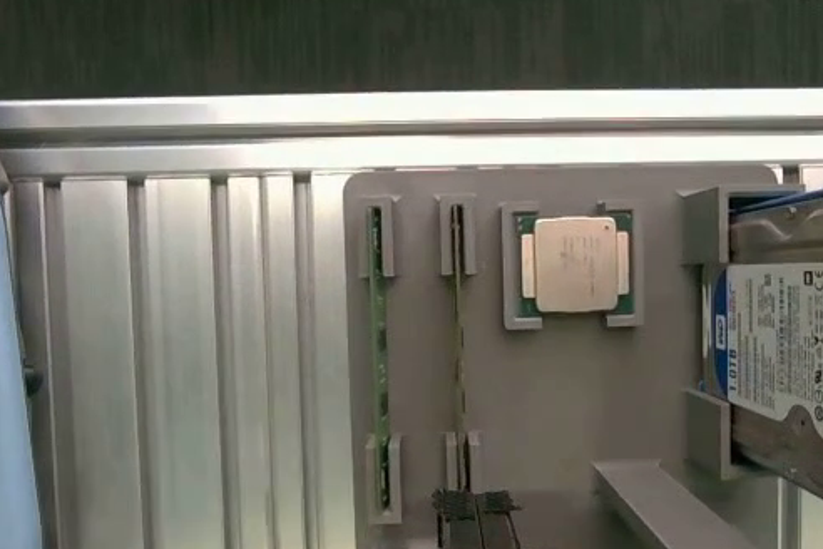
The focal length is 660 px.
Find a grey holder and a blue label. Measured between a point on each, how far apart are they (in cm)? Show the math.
Grey holder: pixel (582, 417), depth: about 31.6 cm
Blue label: pixel (808, 357), depth: about 22.4 cm
Gap across the image: about 6.9 cm
Depth gap = 31.6 - 22.4 = 9.2 cm
Straight-line distance = sqrt(gap across the image^2 + depth gap^2) = sqrt(6.9^2 + 9.2^2) = 11.5 cm
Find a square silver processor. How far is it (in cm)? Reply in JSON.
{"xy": [569, 263], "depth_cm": 29.9}
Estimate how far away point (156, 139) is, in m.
0.32
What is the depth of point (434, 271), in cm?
31.0
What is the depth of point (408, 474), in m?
0.31
